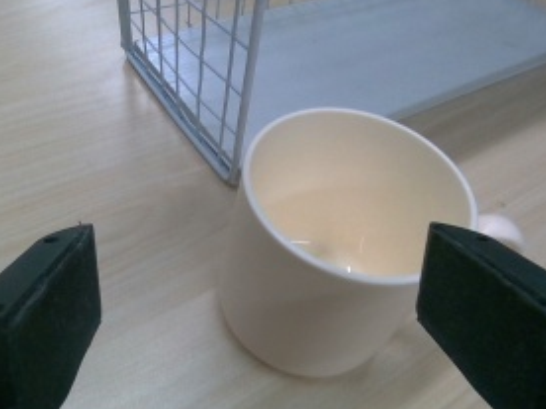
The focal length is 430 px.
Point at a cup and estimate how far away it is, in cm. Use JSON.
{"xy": [349, 182], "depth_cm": 20.0}
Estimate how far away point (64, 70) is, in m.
0.32
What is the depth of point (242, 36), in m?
0.34
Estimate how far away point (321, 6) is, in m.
0.38
